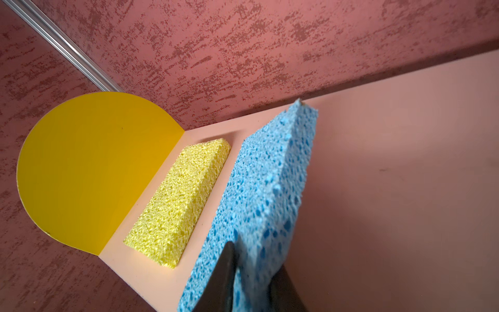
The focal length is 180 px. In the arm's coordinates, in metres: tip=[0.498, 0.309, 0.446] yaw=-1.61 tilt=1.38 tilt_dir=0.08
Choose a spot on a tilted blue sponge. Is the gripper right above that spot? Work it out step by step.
Tilted blue sponge: pixel (269, 189)
Spot straight below the gripper: (244, 251)
Error right in the image ≈ 0.030 m
Error up in the image ≈ 0.009 m
Image right, in the arm's axes = (cos(yaw), sin(yaw)) = (cos(-1.61), sin(-1.61)) = (-0.039, -0.999)
Image up, in the arm's axes = (-sin(yaw), cos(yaw)) = (0.999, -0.039)
Move = error right · image right + error up · image up = 0.030 · (-0.039, -0.999) + 0.009 · (0.999, -0.039) = (0.008, -0.030) m
New position = tip + move = (0.498, 0.309) + (0.008, -0.030) = (0.506, 0.279) m
Distance to move = √(0.008² + (-0.030)²) = 0.031 m
Lined up (within 0.02 m)? 0.031 ≥ 0.02, so no
